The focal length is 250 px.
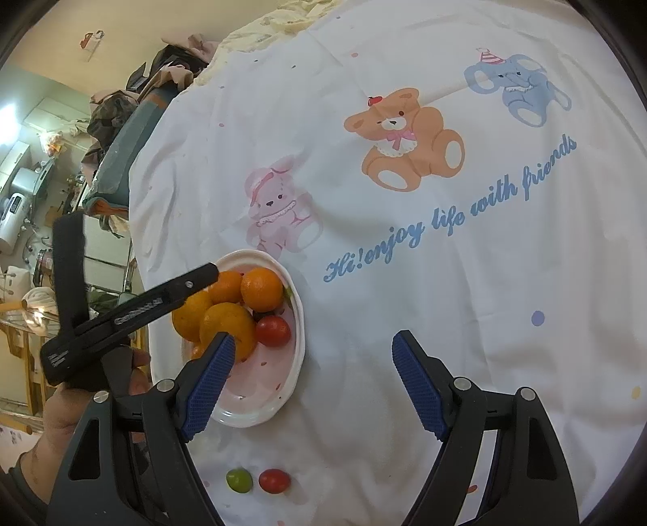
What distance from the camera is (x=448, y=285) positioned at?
6.42 inches

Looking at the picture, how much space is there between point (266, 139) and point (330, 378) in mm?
326

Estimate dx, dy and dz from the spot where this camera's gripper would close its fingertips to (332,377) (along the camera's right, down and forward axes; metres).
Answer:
(0.014, 0.055, 0.069)

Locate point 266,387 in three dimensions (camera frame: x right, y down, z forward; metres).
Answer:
(-0.049, 0.121, 0.234)

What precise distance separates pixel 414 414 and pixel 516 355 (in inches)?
3.41

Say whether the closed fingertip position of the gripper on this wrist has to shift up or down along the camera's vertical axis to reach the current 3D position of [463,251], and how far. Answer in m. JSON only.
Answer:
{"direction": "up", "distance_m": 0.050}

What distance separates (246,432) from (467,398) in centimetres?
25.3

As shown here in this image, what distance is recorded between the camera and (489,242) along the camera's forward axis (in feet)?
0.495

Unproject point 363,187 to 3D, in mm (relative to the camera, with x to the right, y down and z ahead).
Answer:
(46, -77, 221)

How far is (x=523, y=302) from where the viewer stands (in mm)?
126

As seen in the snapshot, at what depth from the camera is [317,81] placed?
298 millimetres

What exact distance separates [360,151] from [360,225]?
8.4 centimetres

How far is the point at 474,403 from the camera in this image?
60 mm

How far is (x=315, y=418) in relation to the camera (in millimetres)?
195

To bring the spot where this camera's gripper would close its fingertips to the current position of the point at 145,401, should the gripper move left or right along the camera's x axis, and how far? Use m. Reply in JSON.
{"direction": "left", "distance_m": 0.058}

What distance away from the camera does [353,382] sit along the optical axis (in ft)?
0.613

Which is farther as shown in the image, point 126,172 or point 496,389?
point 126,172

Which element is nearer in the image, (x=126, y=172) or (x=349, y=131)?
(x=349, y=131)

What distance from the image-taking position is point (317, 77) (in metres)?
0.302

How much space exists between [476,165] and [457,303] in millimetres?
117

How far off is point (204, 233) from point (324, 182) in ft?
0.671

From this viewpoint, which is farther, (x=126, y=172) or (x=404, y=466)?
(x=126, y=172)

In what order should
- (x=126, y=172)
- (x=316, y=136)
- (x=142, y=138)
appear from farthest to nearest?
(x=142, y=138) > (x=126, y=172) > (x=316, y=136)

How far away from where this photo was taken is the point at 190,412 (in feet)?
0.214

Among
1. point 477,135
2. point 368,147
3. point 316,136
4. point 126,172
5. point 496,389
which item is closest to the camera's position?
point 496,389

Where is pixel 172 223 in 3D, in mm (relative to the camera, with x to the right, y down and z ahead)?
(-264, -86, 408)

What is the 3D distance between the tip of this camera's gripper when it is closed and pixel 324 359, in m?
0.088
